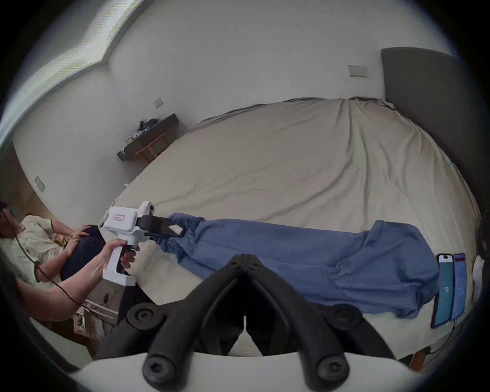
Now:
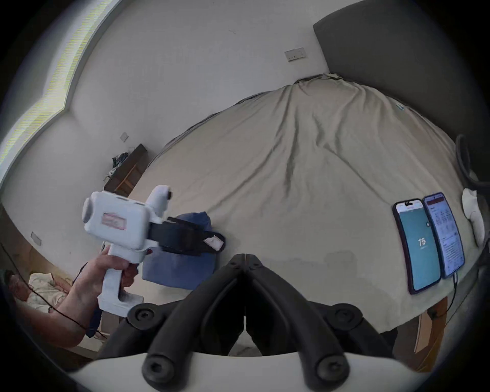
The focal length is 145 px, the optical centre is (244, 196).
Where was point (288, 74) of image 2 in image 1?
[345, 88]
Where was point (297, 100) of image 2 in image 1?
[359, 120]
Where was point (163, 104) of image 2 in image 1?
[209, 80]
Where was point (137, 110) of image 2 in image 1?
[180, 79]
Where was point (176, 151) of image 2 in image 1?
[215, 131]
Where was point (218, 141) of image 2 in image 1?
[273, 134]
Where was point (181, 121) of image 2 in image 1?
[224, 102]
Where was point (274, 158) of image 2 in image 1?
[348, 177]
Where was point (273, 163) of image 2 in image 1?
[349, 182]
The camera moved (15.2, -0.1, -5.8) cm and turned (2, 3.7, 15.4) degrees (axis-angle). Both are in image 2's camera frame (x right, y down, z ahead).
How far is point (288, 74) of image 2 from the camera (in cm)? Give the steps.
Same point in image 1: (345, 88)
Lens distortion: too large to triangulate
Depth by eye ≈ 92.8 cm
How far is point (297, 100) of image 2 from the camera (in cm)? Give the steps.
Same point in image 1: (359, 120)
Lens distortion: too large to triangulate
Depth by eye ≈ 64.1 cm
